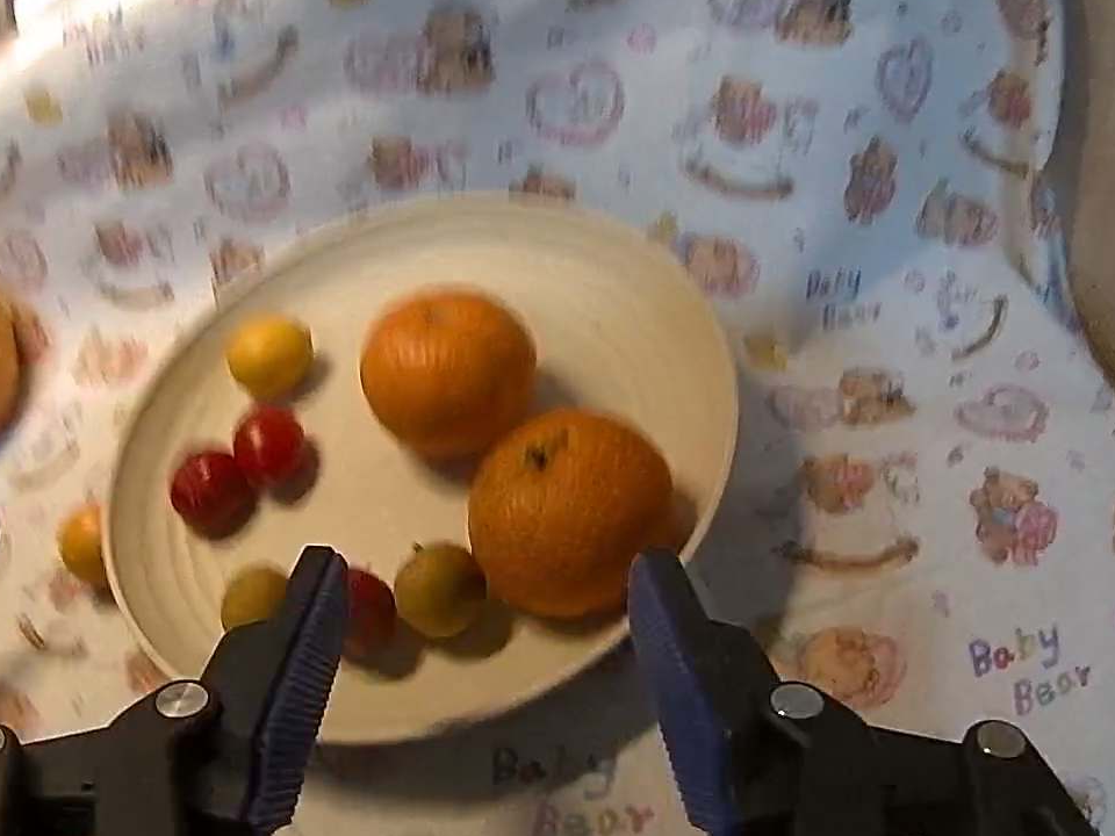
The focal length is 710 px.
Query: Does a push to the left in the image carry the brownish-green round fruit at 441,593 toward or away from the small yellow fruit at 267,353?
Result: Toward.
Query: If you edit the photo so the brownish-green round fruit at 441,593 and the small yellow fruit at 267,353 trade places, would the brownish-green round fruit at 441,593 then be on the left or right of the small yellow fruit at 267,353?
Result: Left.
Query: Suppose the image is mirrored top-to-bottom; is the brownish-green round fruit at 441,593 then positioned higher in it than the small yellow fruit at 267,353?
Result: Yes.
